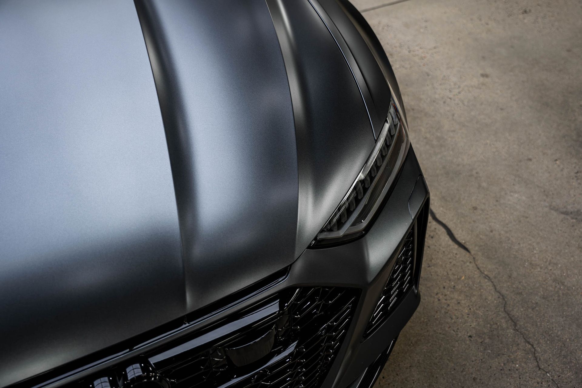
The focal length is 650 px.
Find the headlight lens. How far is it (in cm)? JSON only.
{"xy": [368, 184], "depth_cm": 216.1}
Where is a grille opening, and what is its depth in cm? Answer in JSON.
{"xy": [402, 272], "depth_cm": 231.6}
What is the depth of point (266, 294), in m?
1.93
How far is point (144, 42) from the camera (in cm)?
225.9
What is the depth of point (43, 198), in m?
1.91
